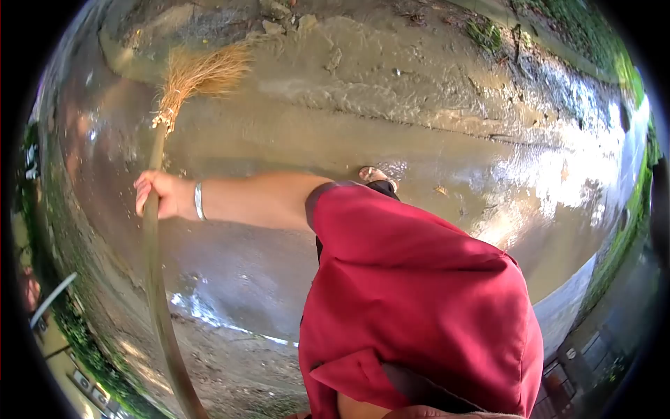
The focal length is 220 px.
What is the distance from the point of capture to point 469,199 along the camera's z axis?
1381 mm

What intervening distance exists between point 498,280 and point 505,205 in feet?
6.09

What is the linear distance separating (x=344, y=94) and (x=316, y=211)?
3.685ft

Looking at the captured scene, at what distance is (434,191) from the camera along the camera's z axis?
129.2cm

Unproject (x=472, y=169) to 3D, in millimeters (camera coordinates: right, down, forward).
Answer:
(942, -310, 1314)

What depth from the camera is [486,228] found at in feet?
4.83

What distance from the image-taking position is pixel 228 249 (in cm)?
146.3

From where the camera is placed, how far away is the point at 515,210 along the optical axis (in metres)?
1.47

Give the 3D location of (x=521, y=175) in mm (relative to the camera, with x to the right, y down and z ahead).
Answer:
(1571, -324, 1362)

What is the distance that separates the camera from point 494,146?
1.26m

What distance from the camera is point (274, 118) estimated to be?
1126 mm

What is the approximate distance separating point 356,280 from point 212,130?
55.81 inches

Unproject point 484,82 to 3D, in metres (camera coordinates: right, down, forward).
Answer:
(1.053, -0.954, 1.094)

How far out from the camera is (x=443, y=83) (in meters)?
1.11

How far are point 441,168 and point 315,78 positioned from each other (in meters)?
0.97

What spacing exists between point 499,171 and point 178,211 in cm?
187.4

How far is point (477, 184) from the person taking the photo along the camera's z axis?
1335 millimetres
